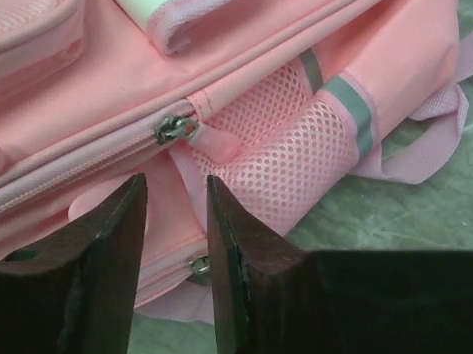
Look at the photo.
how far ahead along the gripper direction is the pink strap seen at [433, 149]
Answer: 5.8 cm
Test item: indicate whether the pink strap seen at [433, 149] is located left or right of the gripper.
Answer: right
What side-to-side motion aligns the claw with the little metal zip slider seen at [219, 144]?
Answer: 1.8 cm right
